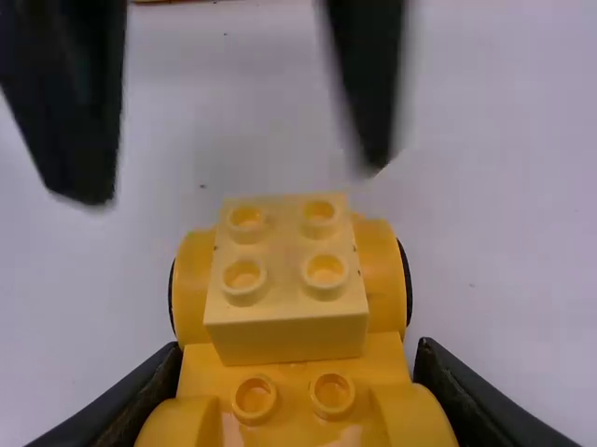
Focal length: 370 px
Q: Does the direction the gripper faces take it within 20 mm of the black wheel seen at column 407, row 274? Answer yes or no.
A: no
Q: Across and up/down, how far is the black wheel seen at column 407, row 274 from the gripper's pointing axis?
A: 26 mm right, then 22 mm up
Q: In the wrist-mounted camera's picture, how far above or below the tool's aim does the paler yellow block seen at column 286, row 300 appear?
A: 28 mm up
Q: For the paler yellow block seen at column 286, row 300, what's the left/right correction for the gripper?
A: 3 mm left
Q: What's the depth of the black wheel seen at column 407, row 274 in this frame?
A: 92 mm
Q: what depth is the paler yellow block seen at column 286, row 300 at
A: 72 mm
